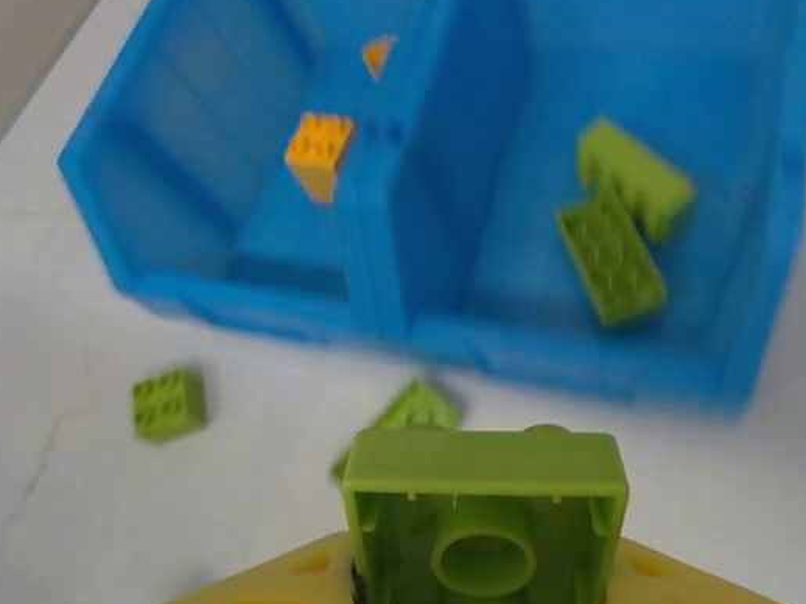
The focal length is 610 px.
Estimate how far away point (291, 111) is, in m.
0.39
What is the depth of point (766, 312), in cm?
20.3
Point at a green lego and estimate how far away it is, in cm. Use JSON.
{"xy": [168, 402], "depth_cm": 32.1}
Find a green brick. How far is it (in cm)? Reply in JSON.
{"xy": [486, 531], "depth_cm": 7.0}
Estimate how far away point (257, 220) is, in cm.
37.6
